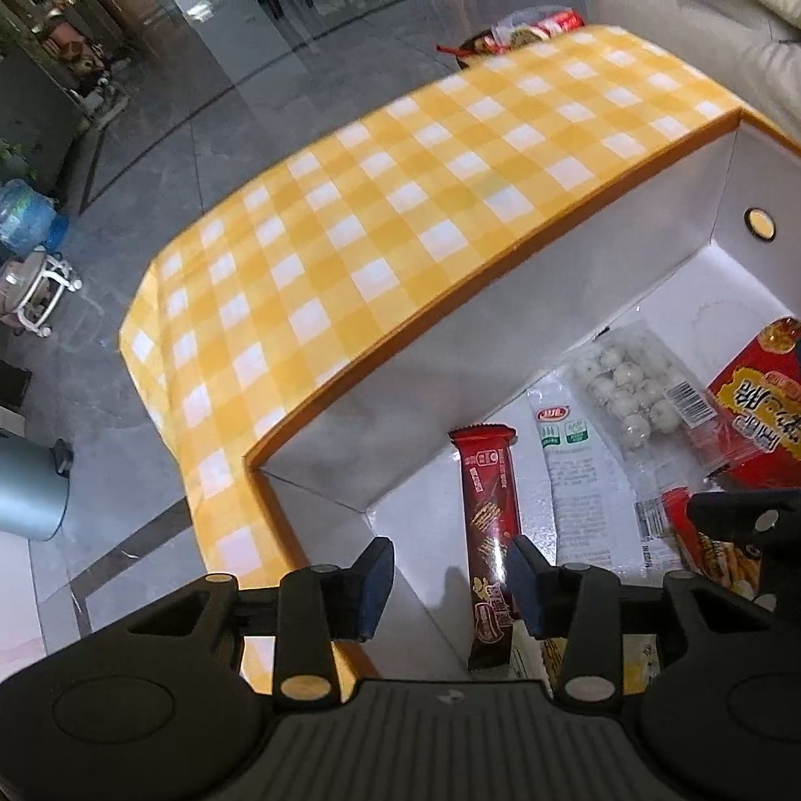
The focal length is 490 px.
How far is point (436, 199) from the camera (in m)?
0.339
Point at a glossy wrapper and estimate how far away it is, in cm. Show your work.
Location: (488, 518)
Endpoints: (482, 425), (501, 666)
Span in pixels = √((501 - 482)² + (666 - 425)²) = 242 px
Actual span ≈ 12.5 cm
Depth = focal length · actual span / span in pixels = 490 · 12.5 / 242 = 25.3 cm
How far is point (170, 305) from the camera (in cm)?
38.6
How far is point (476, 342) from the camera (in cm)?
20.5
